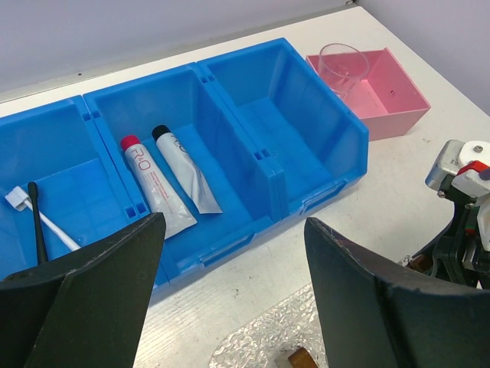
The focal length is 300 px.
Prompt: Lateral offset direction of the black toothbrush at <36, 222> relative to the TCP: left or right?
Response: Pretty sure it's left.

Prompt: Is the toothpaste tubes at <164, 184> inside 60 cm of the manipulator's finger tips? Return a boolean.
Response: true

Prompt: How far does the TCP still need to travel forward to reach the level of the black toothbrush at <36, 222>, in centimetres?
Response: 11.4 cm in the pointing direction.

